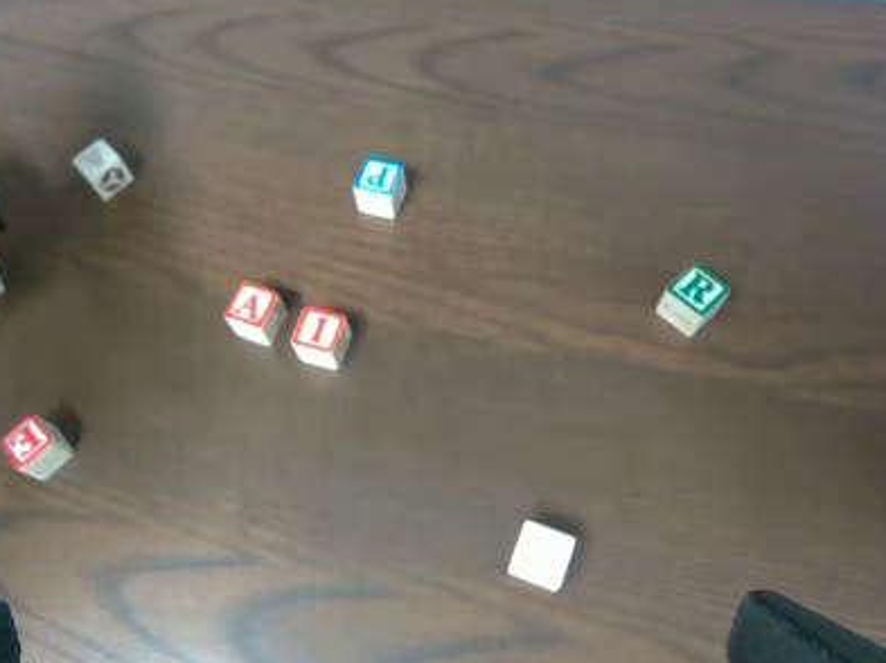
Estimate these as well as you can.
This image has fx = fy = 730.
I need the green-white block located at column 697, row 294 lined up with the gripper without moving the gripper. Should I move it left or right, as it appears in the image?
Answer: Left
If the robot picked up the green-white block located at column 697, row 294, which horizontal direction would it need to carry it to reach the pale block located at column 258, row 312?
Answer: Left
